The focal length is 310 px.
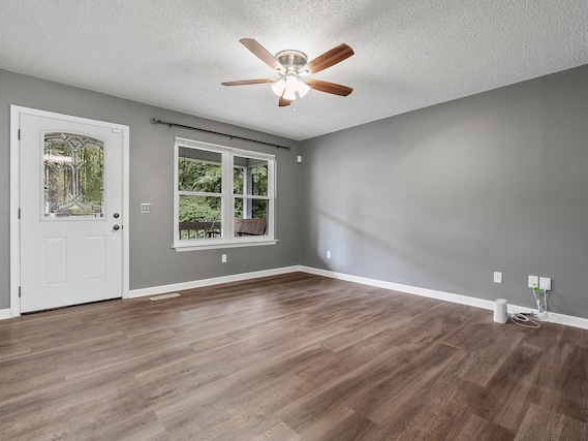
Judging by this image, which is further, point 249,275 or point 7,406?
point 249,275

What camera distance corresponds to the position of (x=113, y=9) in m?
2.25

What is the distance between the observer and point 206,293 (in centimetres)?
419

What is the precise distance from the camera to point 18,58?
2955 mm

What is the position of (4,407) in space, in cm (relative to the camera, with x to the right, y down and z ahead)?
(-160, 103, 172)

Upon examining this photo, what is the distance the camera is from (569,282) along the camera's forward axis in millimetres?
3010

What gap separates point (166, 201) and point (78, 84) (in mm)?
1667

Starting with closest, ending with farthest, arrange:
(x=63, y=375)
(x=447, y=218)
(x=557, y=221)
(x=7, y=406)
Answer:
(x=7, y=406) < (x=63, y=375) < (x=557, y=221) < (x=447, y=218)

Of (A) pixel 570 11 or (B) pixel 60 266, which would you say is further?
(B) pixel 60 266

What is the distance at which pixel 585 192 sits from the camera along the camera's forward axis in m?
2.92

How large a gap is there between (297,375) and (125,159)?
11.2 ft

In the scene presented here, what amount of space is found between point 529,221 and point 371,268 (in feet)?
6.99

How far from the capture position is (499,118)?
346 centimetres

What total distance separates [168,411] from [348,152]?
14.3 feet

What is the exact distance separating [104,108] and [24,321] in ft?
8.23

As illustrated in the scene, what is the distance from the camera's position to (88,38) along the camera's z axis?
262 centimetres

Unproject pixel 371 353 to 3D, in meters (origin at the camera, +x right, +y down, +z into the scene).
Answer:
(0.61, 1.05, 2.39)

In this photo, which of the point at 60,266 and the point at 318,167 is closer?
the point at 60,266

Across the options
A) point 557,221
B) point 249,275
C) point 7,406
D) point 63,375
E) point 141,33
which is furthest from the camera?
point 249,275

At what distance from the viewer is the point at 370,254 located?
15.7ft

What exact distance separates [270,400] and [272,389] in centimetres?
11

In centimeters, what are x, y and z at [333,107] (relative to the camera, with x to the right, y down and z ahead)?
(54, -154, 417)

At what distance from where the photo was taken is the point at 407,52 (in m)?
2.75
